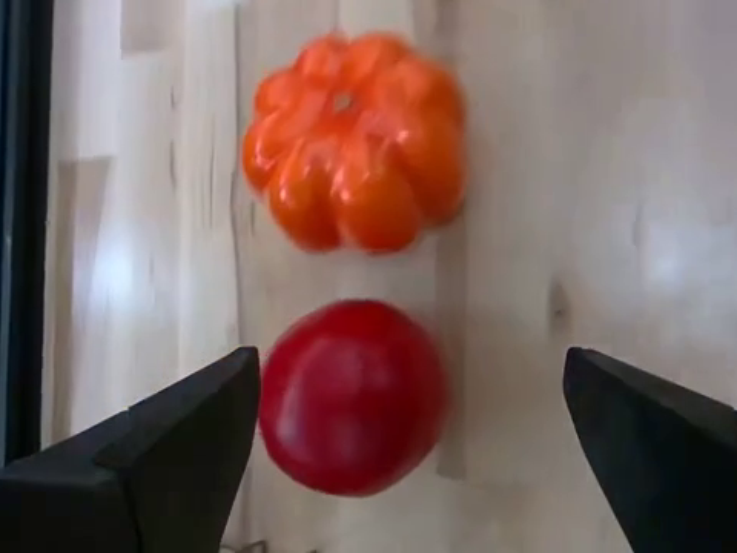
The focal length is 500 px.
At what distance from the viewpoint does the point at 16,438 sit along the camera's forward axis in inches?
10.67

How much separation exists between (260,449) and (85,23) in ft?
0.84

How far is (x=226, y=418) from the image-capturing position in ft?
0.28

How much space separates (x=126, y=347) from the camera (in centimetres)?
26.0

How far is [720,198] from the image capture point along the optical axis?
17.3 cm

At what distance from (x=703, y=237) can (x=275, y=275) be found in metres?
0.17

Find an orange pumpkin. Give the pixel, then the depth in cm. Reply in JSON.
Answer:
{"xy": [353, 142], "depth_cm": 15.4}

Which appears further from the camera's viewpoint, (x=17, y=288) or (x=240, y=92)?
(x=17, y=288)

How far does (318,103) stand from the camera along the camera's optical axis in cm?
16.0

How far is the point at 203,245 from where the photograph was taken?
24.7 cm

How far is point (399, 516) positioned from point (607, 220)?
145mm

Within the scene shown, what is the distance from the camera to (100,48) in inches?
10.92

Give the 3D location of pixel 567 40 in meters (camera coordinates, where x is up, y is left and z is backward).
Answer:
(0.092, -0.077, -0.193)

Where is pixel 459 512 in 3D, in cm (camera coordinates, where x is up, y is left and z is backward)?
(-9.5, -3.7, -19.7)

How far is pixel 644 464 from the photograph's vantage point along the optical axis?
0.08 metres

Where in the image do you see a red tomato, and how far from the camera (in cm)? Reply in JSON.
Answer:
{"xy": [352, 394], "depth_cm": 15.8}

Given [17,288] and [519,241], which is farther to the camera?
[17,288]

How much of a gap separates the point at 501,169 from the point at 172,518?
0.562 ft

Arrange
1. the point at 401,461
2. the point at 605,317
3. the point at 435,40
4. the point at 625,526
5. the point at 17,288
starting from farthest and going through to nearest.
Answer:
the point at 17,288 > the point at 435,40 > the point at 605,317 > the point at 401,461 > the point at 625,526
